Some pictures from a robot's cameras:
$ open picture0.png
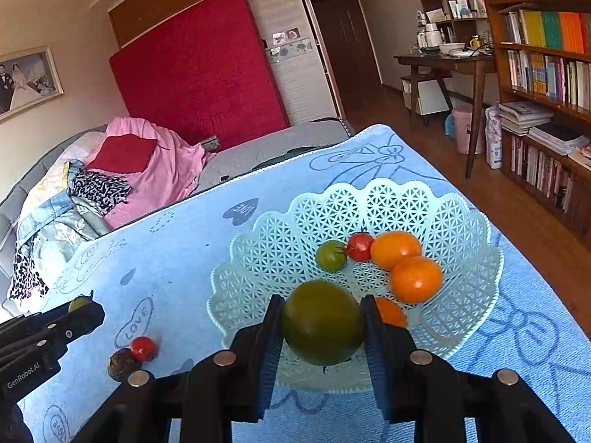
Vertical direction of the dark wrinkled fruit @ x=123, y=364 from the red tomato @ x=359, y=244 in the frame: down
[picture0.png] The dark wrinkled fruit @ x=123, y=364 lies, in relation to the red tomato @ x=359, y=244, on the left side of it in the image.
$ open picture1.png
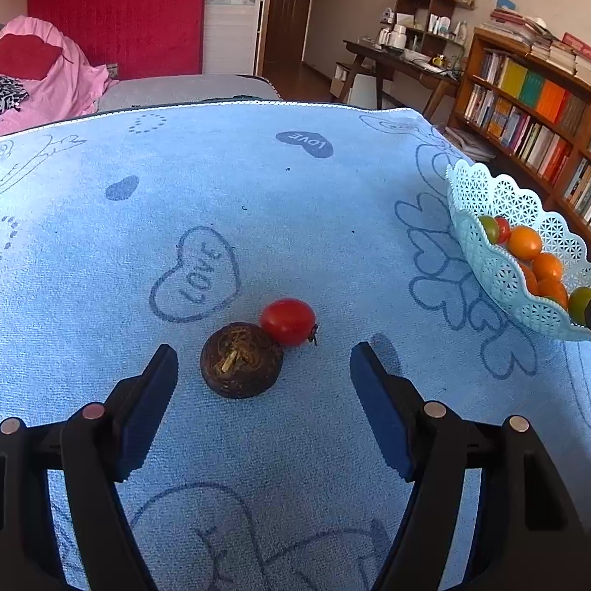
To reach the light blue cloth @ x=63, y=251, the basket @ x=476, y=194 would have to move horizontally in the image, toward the left.
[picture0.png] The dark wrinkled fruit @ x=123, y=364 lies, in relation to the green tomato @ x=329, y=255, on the left side of it in the image.
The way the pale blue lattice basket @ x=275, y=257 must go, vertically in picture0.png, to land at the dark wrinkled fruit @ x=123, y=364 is down.
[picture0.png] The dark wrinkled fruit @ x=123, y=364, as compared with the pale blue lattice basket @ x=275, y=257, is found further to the left in the image.
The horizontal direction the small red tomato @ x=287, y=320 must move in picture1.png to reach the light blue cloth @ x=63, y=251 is left.
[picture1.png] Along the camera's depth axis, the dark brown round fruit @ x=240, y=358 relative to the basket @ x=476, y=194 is closer.
